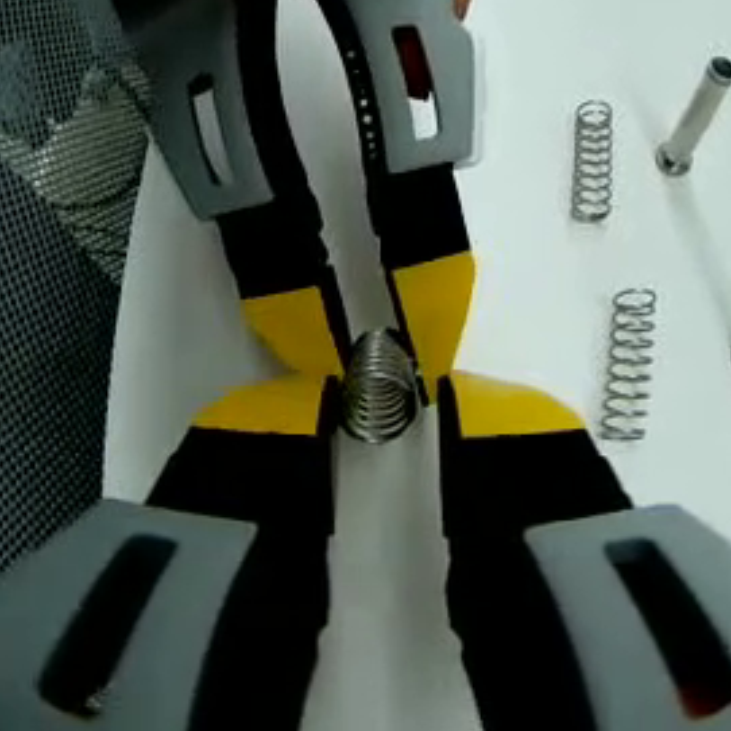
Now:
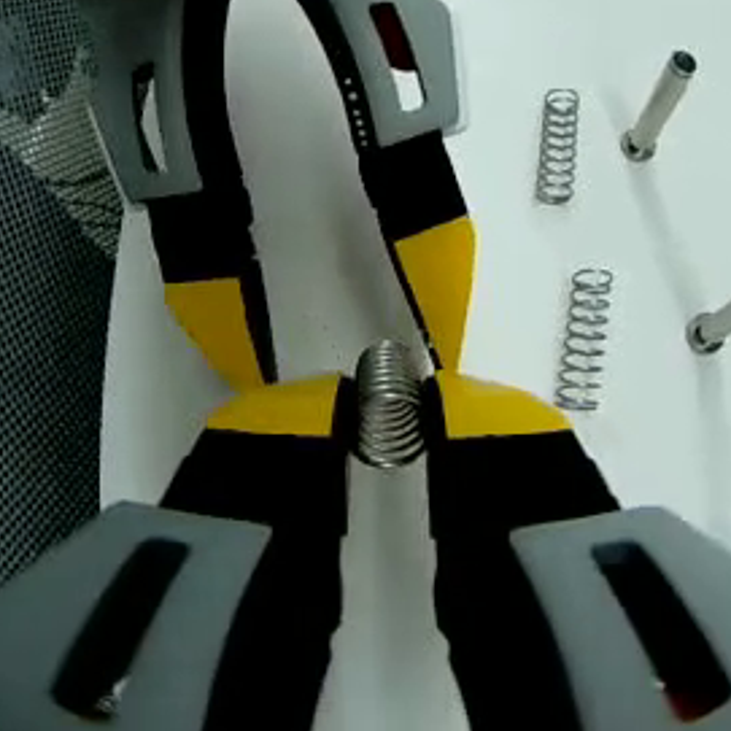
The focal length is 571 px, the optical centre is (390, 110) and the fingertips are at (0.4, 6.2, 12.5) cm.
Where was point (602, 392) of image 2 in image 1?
[649, 419]
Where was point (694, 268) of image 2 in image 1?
out of view
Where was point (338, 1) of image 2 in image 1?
[363, 23]
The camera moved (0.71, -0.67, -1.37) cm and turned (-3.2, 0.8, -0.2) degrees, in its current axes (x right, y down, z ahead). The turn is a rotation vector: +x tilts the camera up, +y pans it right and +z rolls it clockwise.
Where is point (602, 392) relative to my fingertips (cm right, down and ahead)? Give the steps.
Same point in image 1: (649, 419)
Lens distortion: too large to triangulate
Estimated depth ≈ 17.6 cm
Right of the camera ≈ 7.6 cm
Down from the camera ≈ 10.1 cm
Offset = (right, down, depth) - fingertips = (7.6, 10.1, 17.6) - (0.4, 6.2, 12.5) = (7.2, 3.9, 5.1) cm
Would the fingertips close on that exact spot? no
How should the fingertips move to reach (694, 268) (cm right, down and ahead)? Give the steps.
Same point in image 1: out of view, so can't triangulate
Estimated depth ≈ 20.2 cm
Right of the camera ≈ 12.3 cm
Down from the camera ≈ 6.4 cm
Offset = (right, down, depth) - fingertips = (12.3, 6.4, 20.2) - (0.4, 6.2, 12.5) = (11.9, 0.2, 7.7) cm
Would the fingertips close on that exact spot? no
